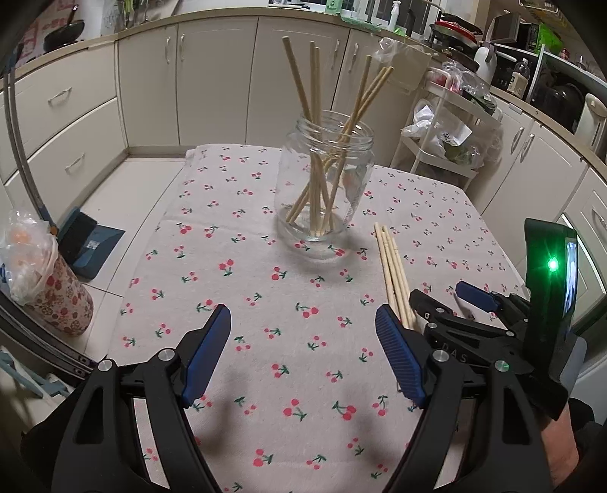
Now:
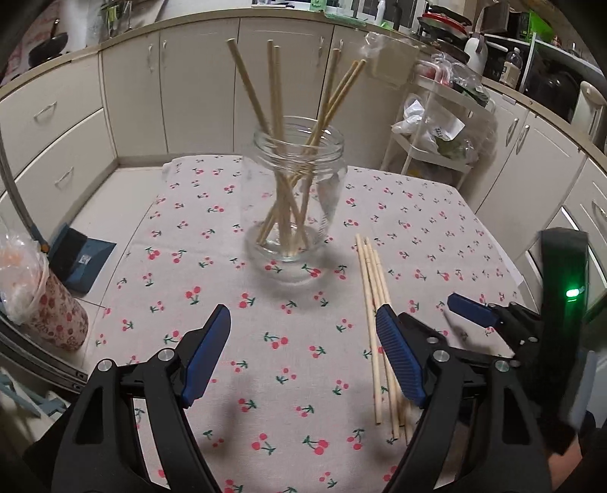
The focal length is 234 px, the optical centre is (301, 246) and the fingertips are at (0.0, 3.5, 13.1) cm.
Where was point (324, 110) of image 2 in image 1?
[357, 106]
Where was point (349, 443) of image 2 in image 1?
[374, 409]
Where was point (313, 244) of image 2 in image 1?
[337, 228]
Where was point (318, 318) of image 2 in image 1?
[344, 292]
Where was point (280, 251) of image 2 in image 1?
[309, 232]
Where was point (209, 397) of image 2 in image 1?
[242, 363]
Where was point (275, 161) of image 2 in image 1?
[314, 144]
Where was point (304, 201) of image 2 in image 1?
[334, 186]
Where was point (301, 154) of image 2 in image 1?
[337, 141]
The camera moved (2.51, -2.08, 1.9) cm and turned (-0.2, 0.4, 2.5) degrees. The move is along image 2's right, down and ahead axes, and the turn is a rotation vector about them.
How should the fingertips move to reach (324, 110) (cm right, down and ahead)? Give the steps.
Match in image 1: (357, 106)
Lens distortion: too large to triangulate
Depth ≈ 16.2 cm
Right of the camera ≈ 1.8 cm
Down from the camera ≈ -10.8 cm
Offset = (right, down, depth) - fingertips = (1.8, -10.8, 16.2) - (0.0, 3.5, 13.1) = (1.8, -14.3, 3.1) cm
Between the fingers? no
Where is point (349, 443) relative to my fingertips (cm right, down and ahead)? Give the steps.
Match in image 1: (374, 409)
Lens distortion: too large to triangulate
Depth ≈ 11.9 cm
Right of the camera ≈ 3.4 cm
Down from the camera ≈ 14.0 cm
Offset = (right, down, depth) - fingertips = (3.4, 14.0, 11.9) - (0.0, 3.5, 13.1) = (3.4, 10.5, -1.2) cm
Between the fingers? no
